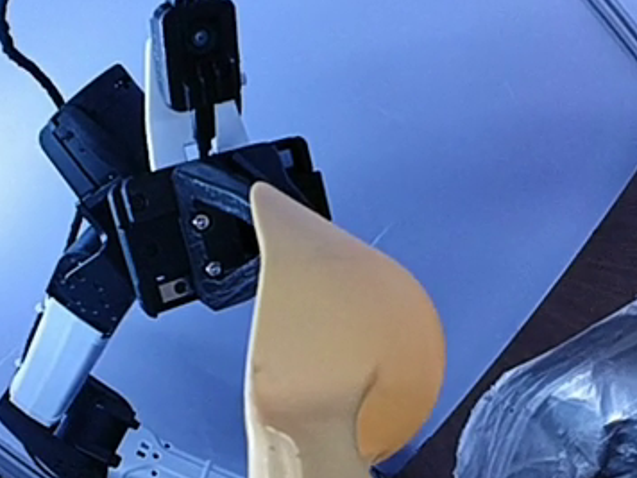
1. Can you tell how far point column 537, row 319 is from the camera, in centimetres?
73.8 centimetres
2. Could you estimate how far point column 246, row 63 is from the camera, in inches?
27.4 inches
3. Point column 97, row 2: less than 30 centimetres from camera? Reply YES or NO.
NO
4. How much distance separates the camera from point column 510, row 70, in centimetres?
76.3 centimetres
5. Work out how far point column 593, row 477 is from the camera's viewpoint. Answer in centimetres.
20.7 centimetres
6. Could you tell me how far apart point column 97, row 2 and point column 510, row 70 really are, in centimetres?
53.3 centimetres
